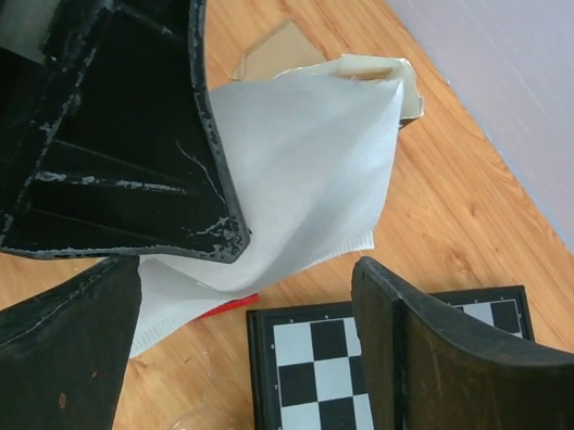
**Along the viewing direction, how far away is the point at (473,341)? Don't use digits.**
seventy-eight millimetres

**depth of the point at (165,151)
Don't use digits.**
one hundred seventeen millimetres

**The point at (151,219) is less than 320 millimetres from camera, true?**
yes

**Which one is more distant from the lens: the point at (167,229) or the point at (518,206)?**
the point at (518,206)

